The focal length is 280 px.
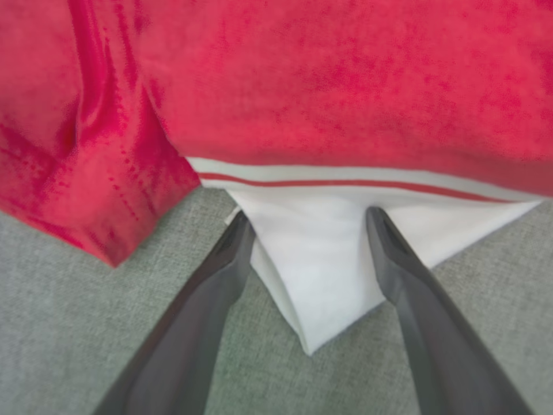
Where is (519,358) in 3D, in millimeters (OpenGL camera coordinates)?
(84, -53, -90)

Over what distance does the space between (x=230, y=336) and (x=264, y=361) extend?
1.2 cm

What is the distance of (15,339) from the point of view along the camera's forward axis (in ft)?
0.283

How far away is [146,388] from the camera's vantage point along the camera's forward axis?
5.4 cm

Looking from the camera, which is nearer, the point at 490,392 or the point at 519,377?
the point at 490,392

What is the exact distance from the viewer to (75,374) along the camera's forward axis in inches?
3.40

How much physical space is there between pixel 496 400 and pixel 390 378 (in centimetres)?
4.7

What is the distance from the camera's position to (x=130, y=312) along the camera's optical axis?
8.4 centimetres

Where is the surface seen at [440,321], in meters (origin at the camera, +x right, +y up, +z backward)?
(0.037, -0.026, -0.061)

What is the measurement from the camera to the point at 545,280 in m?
0.087

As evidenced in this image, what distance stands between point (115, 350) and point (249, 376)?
40mm

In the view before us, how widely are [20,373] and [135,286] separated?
46mm

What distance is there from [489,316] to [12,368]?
15.1 cm

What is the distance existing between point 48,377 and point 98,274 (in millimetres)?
36

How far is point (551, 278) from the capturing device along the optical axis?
0.087m

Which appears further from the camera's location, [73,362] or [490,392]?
[73,362]

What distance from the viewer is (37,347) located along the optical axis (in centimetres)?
8.6

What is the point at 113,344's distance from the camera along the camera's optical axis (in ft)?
0.280

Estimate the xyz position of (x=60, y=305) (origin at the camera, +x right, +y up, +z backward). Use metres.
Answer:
(-0.063, -0.028, -0.085)

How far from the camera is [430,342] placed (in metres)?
0.059

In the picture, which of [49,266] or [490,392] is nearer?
[490,392]
